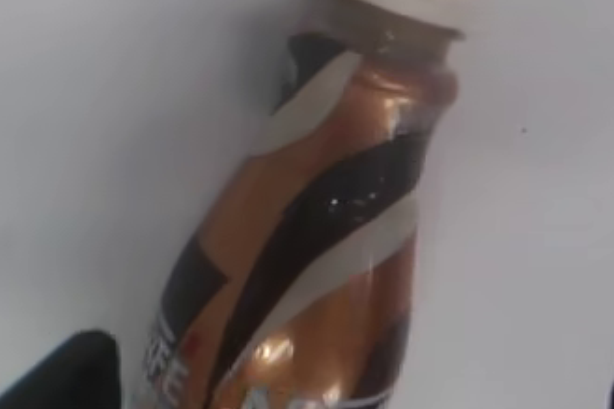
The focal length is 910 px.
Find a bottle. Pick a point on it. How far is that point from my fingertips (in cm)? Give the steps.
Where the fingertips would meet: at (366, 396), depth ≈ 12.0 cm
Bottle: at (293, 374), depth ≈ 18.7 cm
Forward = object depth − fingertip depth = 18.7 − 12.0 = 6.7 cm
Right of the fingertips ≈ -1.4 cm
Down from the fingertips ≈ 1.3 cm
Distance = √(forward² + right² + down²) = √(6.7² + (-1.4)² + 1.3²) = 7.0 cm
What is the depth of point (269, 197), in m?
0.190
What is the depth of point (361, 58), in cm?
18.1
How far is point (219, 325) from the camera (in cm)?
18.9
